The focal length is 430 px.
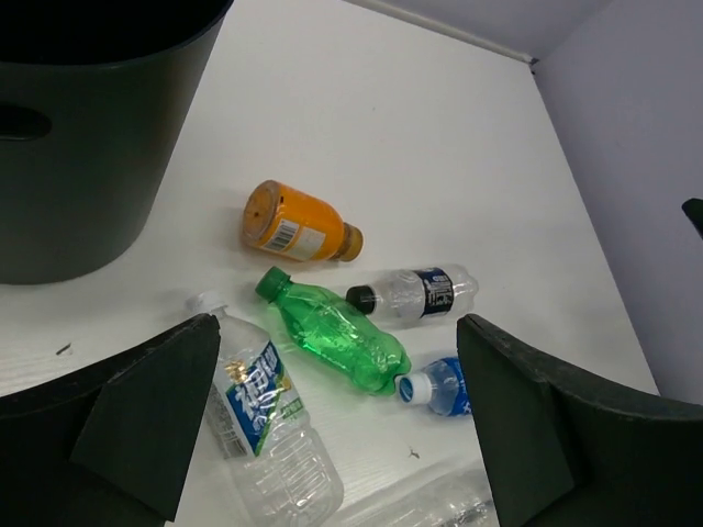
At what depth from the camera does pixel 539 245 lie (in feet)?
2.24

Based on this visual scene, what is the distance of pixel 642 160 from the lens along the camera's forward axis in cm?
77.1

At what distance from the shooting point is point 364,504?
0.40 meters

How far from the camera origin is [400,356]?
0.41 metres

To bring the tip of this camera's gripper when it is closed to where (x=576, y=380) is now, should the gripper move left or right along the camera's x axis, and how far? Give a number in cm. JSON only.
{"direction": "right", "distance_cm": 4.9}

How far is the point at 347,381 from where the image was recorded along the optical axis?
0.43 meters

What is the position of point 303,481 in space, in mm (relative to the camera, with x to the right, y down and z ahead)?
(-39, 163, 329)

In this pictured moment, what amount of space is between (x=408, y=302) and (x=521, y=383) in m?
0.35

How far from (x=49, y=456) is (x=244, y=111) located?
463 millimetres

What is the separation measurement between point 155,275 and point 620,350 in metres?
0.71

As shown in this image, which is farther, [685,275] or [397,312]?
[685,275]

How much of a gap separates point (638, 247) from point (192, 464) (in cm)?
81.0

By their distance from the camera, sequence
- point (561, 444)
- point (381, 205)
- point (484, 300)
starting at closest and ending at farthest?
point (561, 444) → point (381, 205) → point (484, 300)

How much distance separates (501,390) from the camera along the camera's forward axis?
0.10 meters

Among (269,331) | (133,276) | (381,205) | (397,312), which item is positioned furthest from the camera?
(381,205)

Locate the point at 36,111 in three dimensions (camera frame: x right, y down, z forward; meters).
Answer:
(-0.113, -0.057, 0.152)

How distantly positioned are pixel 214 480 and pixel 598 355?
0.59m

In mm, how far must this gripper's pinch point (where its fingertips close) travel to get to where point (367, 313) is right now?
285

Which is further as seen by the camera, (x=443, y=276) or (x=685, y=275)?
(x=685, y=275)

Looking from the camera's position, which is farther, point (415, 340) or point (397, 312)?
point (415, 340)

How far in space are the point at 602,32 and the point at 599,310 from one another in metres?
0.54

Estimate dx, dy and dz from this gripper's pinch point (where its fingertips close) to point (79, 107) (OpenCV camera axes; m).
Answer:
(-0.097, -0.077, 0.009)

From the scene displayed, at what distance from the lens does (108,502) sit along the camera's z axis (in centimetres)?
8.1

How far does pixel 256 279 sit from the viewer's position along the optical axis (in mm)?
416

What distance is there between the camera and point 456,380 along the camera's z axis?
430mm

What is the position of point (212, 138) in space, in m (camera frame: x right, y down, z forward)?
(-0.146, -0.135, 0.441)

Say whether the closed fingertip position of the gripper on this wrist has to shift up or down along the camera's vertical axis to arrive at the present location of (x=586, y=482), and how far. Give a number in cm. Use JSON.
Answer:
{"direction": "down", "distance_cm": 1.8}
